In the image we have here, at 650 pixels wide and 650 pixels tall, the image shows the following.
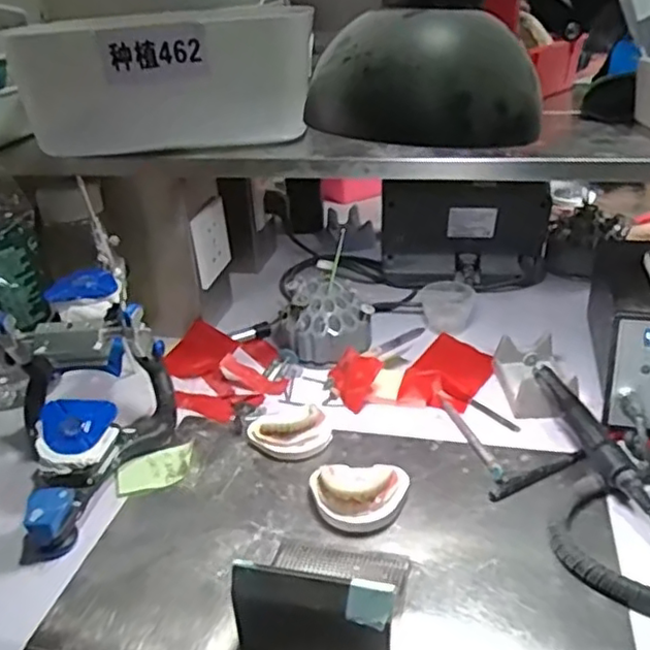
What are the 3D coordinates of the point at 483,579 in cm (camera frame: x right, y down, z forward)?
(11.3, 18.2, 47.0)

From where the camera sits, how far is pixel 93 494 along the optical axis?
557 millimetres

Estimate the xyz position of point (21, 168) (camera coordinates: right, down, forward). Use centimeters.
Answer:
(-31.4, -16.2, 68.0)

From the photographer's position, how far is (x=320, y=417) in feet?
1.977

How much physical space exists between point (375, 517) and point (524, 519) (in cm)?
11.8

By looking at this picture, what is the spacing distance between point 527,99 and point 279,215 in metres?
0.622

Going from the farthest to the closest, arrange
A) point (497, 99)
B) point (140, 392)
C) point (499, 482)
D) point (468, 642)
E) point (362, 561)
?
1. point (140, 392)
2. point (499, 482)
3. point (362, 561)
4. point (468, 642)
5. point (497, 99)

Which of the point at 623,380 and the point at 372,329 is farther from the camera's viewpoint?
the point at 372,329

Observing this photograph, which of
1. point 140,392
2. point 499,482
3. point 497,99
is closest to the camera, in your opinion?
point 497,99

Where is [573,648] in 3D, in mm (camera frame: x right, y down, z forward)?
(159, 207, 421)

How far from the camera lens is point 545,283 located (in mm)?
894

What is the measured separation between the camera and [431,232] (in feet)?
2.845

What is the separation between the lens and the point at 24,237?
658 millimetres

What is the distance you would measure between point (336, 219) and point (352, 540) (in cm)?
65.8

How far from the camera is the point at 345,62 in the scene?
381mm

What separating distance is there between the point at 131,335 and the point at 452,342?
362 millimetres

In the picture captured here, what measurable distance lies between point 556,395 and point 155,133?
0.452m

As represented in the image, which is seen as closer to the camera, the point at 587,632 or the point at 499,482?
the point at 587,632

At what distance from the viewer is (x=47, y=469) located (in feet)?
1.775

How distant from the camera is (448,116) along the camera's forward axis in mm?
361

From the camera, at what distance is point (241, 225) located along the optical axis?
88.7cm

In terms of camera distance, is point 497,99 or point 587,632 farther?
point 587,632

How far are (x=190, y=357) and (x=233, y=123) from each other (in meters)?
0.270
